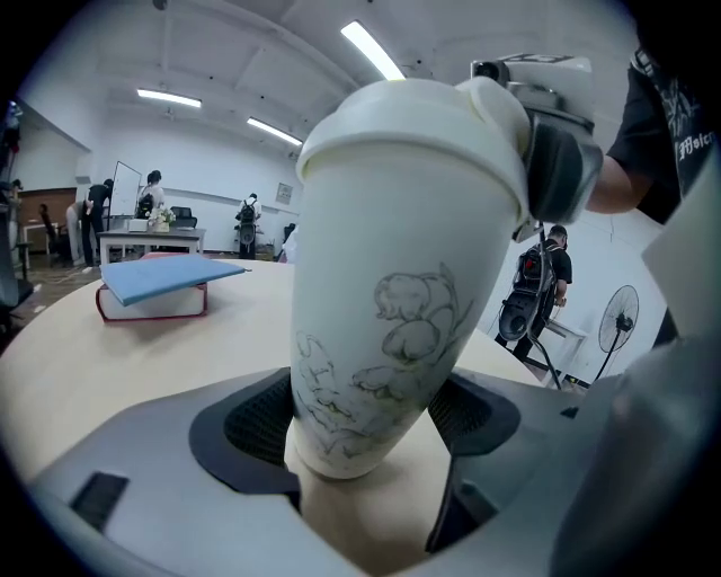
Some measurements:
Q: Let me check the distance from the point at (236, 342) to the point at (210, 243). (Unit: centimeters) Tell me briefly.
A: Roughly 510.4 centimeters in a straight line.
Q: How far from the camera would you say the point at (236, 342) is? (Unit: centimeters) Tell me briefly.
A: Around 19.3 centimeters.
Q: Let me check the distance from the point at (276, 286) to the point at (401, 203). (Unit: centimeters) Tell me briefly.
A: roughly 46.5 centimeters
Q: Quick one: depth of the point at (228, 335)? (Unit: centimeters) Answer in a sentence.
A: That's 20.0 centimeters.
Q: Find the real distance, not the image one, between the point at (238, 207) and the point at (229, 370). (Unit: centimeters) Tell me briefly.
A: roughly 525.2 centimeters
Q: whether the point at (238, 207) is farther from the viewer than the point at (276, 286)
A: Yes.
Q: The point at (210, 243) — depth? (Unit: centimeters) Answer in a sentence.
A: That's 346.6 centimeters.
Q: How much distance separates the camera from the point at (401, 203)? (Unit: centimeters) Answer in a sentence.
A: The camera is 4.4 centimeters from the point at (401, 203).
